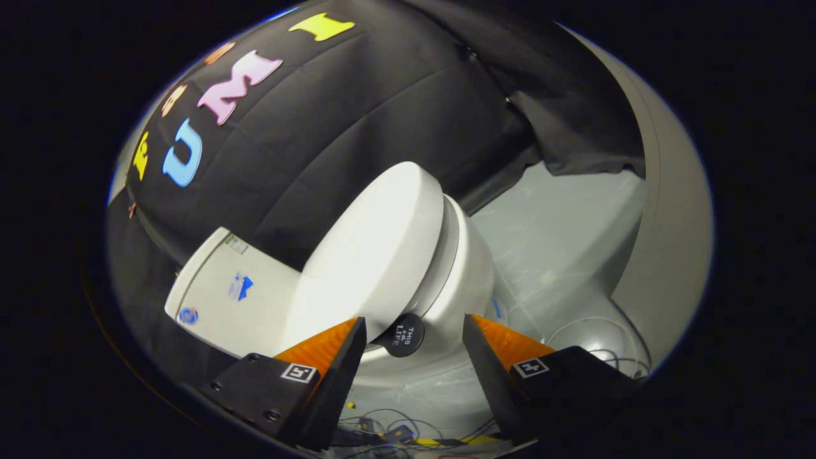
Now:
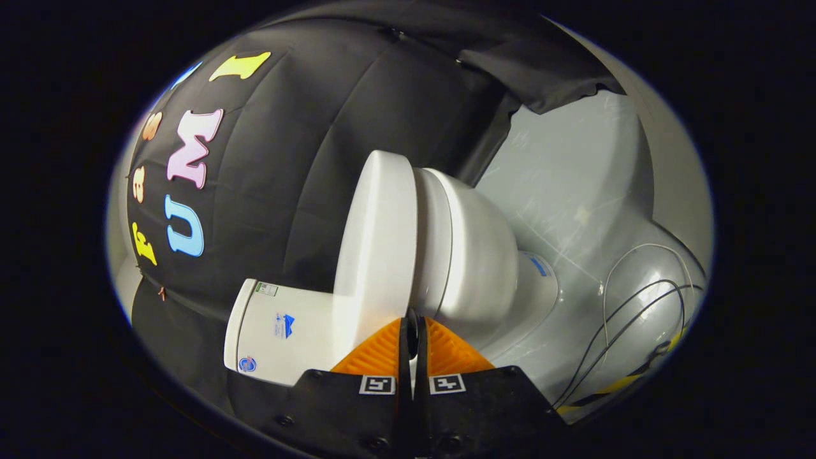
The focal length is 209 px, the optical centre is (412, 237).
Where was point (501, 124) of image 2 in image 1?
[513, 173]
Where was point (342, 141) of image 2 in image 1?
[369, 135]
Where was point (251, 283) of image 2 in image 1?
[223, 233]
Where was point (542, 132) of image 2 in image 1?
[547, 193]
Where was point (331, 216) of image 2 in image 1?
[323, 199]
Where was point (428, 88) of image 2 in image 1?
[468, 118]
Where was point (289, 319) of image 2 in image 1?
[248, 282]
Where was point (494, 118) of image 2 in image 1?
[509, 165]
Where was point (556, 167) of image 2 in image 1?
[544, 227]
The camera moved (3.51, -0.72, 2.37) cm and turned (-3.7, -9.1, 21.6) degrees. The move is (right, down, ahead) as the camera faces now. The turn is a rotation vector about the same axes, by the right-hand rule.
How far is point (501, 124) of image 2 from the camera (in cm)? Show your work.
Same point in image 1: (513, 173)
Lens distortion: too large to triangulate
Depth ≈ 63.4 cm
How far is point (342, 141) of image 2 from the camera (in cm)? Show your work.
Same point in image 1: (369, 135)
Lens distortion: too large to triangulate
Depth ≈ 57.0 cm
